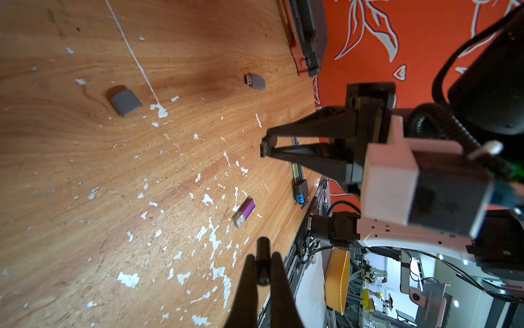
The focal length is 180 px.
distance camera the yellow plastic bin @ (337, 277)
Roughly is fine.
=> 28 inches
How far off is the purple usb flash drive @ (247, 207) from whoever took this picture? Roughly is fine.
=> 11 inches
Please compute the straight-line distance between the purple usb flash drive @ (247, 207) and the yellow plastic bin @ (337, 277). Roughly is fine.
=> 26 inches
